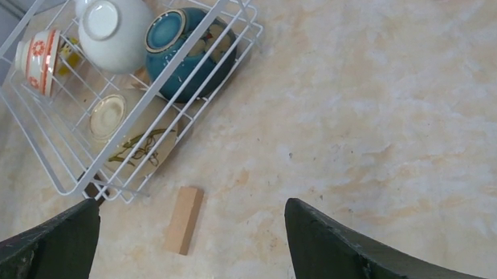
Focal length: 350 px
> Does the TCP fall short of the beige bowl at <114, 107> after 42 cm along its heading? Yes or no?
no
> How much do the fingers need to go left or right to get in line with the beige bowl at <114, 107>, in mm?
left: 96 mm
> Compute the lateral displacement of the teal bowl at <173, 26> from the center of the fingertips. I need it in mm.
left: 27 mm
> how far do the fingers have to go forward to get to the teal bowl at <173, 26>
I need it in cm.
29.4 cm
